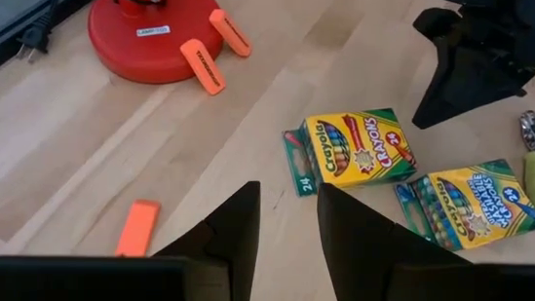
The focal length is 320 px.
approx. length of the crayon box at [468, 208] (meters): 0.118
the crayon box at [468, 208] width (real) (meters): 0.072
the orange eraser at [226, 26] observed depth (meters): 0.345
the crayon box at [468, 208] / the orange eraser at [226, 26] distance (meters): 0.302
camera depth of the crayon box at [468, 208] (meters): 0.290
